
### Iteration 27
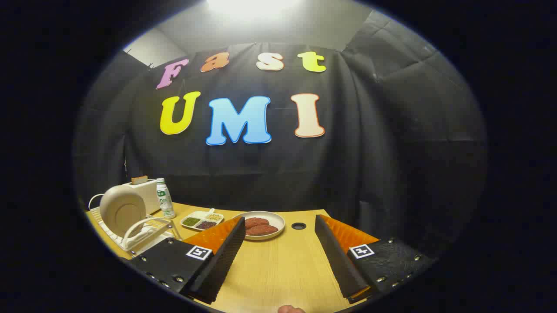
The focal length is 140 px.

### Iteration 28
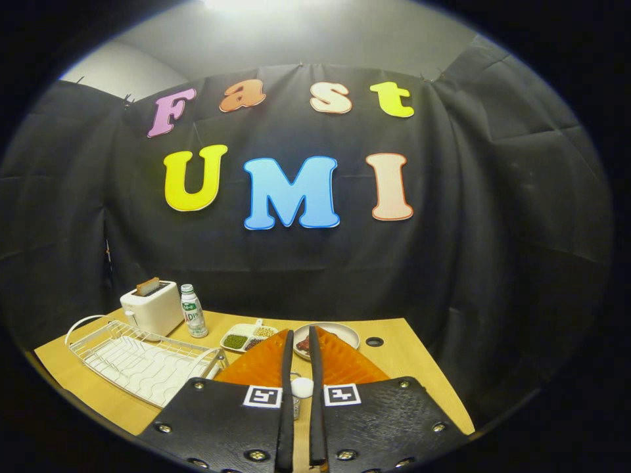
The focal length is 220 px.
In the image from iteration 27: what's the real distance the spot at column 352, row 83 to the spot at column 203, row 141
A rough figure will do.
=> Approx. 970 millimetres.
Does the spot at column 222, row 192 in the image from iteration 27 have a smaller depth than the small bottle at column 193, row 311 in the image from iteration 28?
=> Nope.
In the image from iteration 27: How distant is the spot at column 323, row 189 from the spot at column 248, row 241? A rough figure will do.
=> Approx. 505 millimetres.
